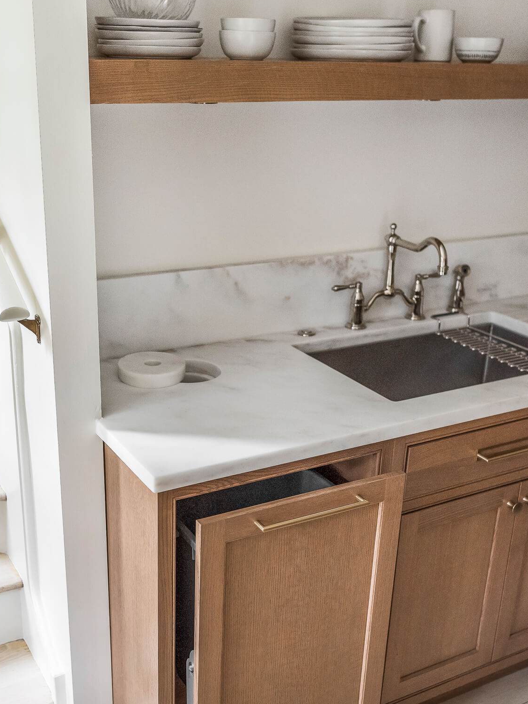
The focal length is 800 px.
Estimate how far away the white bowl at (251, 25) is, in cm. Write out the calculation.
Edge pixels: (220, 23), (275, 25)
True span ≈ 10.8 cm
Span in the image = √((275 - 220)² + (25 - 23)²) = 55 px
Depth = focal length × true span / span in the image = 800 × 10.8 / 55 = 157.1 cm
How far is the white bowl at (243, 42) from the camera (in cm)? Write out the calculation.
Edge pixels: (219, 40), (274, 43)
True span ≈ 10.9 cm
Span in the image = √((274 - 219)² + (43 - 40)²) = 55 px
Depth = focal length × true span / span in the image = 800 × 10.9 / 55 = 158.5 cm
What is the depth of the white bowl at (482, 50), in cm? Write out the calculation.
Edge pixels: (454, 49), (501, 49)
True span ≈ 11.0 cm
Span in the image = 501 - 454 = 47 px
Depth = focal length × true span / span in the image = 800 × 11.0 / 47 = 187.2 cm
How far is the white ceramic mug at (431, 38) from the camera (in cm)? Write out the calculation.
Edge pixels: (433, 9), (433, 61)
True span ≈ 12.0 cm
Span in the image = 61 - 9 = 52 px
Depth = focal length × true span / span in the image = 800 × 12.0 / 52 = 184.6 cm
